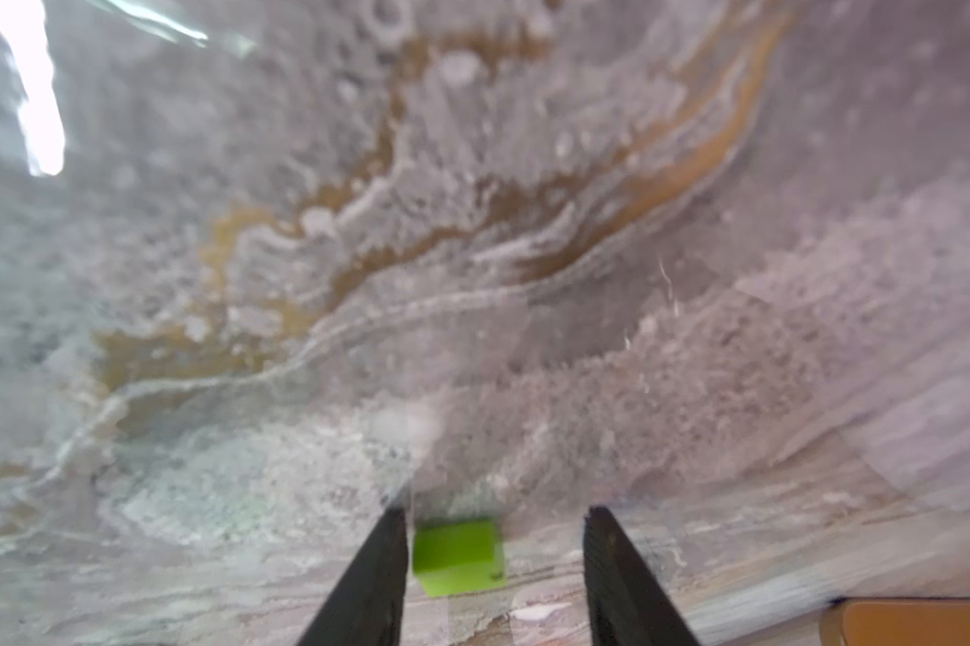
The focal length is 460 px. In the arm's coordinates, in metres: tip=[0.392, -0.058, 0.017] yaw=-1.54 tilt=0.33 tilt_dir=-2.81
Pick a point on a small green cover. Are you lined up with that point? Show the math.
Small green cover: at (455, 551)
Spot straight below the gripper: (497, 530)
Error right in the picture ≈ -0.009 m
Error up in the picture ≈ -0.004 m
Picture right, in the arm's axes = (cos(yaw), sin(yaw)) = (cos(-1.54), sin(-1.54)) = (0.031, -1.000)
Picture up, in the arm's axes = (-sin(yaw), cos(yaw)) = (1.000, 0.031)
Move = error right × picture right + error up × picture up = -0.009 × (0.031, -1.000) + (-0.004) × (1.000, 0.031) = (-0.004, 0.009) m
Goal = tip + move = (0.392, -0.058) + (-0.004, 0.009) = (0.388, -0.049) m
Distance to move = √((-0.004)² + 0.009²) = 0.010 m
Lined up (within 0.02 m)? 0.010 < 0.02, so yes
